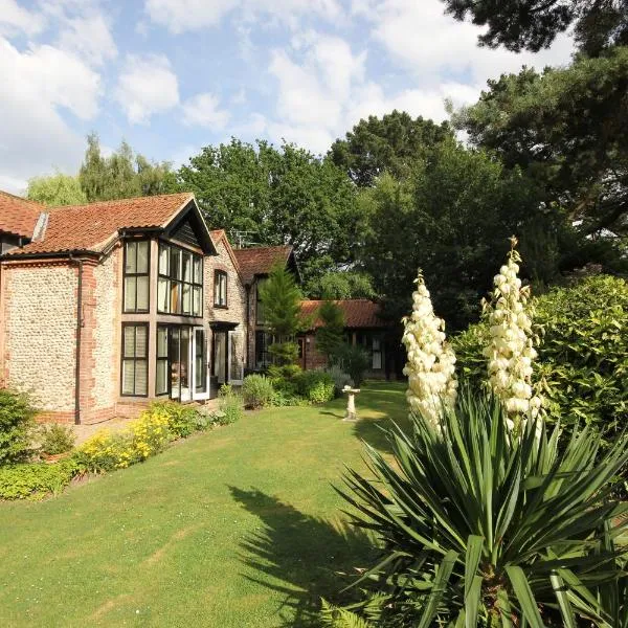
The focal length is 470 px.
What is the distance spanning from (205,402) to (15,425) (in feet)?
29.8

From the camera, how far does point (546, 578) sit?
3127mm

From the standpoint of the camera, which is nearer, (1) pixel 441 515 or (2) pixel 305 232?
(1) pixel 441 515

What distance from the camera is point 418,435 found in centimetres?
417

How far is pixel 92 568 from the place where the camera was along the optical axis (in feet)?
20.1

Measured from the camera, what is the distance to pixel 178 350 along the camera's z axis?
59.7 ft

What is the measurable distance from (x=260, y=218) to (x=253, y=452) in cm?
2790

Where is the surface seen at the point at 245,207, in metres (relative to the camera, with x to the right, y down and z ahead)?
(-5.25, -8.14, 36.12)

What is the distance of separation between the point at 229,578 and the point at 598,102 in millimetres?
13555

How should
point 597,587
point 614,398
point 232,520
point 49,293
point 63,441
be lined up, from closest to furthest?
point 597,587 < point 614,398 < point 232,520 < point 63,441 < point 49,293

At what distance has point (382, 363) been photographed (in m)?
29.1

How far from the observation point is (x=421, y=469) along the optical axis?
12.5 feet

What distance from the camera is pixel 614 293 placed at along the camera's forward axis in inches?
251

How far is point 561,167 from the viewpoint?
50.5ft

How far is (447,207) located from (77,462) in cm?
1715

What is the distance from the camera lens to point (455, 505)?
3.41m

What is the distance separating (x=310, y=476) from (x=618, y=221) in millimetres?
22244

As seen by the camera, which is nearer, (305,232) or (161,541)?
(161,541)

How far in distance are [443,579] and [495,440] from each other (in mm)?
1120

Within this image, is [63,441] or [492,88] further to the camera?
[492,88]

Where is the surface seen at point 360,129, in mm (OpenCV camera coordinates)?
(4933, -19566, 49938)

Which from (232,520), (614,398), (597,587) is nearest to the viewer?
(597,587)

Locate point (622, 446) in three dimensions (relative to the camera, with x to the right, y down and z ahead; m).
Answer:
(2.30, 0.99, 3.52)
